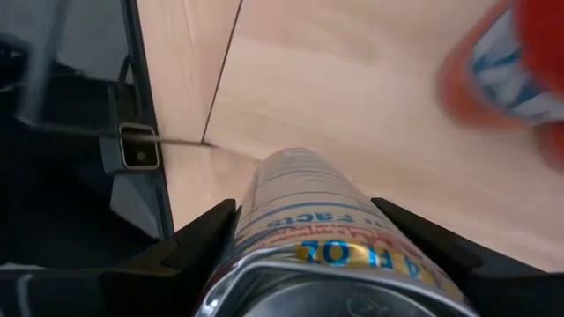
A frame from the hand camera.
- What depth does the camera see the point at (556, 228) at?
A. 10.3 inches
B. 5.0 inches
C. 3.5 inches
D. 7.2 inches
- D
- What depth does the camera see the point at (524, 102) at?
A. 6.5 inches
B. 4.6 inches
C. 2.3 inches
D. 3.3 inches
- B
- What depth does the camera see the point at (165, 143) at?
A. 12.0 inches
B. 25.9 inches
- A
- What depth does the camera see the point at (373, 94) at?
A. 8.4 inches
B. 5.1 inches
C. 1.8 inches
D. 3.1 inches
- A
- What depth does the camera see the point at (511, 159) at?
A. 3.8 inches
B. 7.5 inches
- B
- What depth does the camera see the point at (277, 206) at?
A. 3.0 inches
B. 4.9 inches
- A
